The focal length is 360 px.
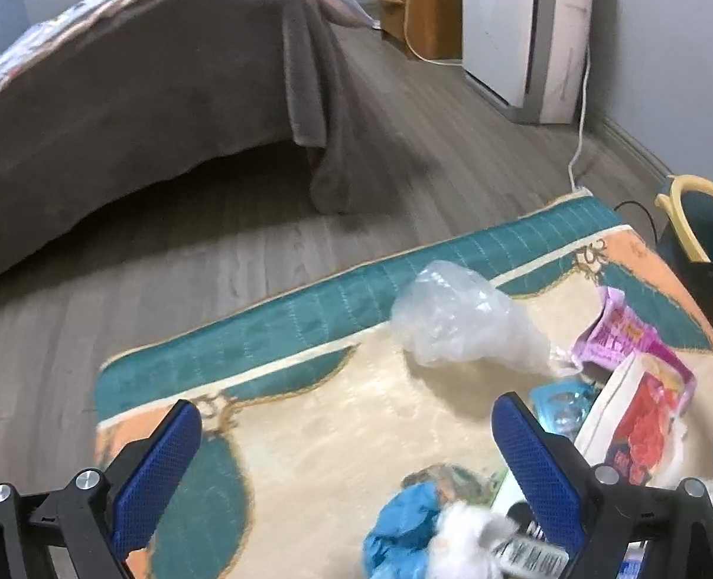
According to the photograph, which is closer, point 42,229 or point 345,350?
point 345,350

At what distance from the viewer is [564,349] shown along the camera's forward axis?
0.228m

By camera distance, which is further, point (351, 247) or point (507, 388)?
point (351, 247)

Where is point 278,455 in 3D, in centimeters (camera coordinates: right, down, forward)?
(-4.8, 10.2, 20.4)

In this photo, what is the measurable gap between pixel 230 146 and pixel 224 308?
29.2 cm

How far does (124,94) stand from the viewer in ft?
1.559

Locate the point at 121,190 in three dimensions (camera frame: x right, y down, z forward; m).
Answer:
(-0.474, -0.205, 0.606)

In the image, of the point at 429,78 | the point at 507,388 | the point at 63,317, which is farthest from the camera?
the point at 429,78

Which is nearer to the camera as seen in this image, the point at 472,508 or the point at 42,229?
the point at 472,508

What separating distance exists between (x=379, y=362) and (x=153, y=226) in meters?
0.721

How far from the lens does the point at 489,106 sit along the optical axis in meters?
0.977

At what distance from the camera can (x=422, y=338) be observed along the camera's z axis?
0.701 feet

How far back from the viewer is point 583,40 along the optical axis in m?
0.682

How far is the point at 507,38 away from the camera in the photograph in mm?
761

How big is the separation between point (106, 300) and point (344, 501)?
664 mm

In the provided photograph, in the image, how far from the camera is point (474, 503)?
0.178 meters

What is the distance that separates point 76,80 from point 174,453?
0.711m

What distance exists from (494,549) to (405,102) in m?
1.118

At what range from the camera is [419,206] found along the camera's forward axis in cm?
68.8

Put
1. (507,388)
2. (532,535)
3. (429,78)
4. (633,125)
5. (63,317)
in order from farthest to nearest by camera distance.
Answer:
(429,78) > (633,125) > (63,317) > (507,388) > (532,535)

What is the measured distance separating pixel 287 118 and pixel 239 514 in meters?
0.581

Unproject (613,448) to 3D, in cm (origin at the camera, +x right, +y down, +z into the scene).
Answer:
(14.2, 8.6, 14.8)

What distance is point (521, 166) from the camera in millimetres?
762
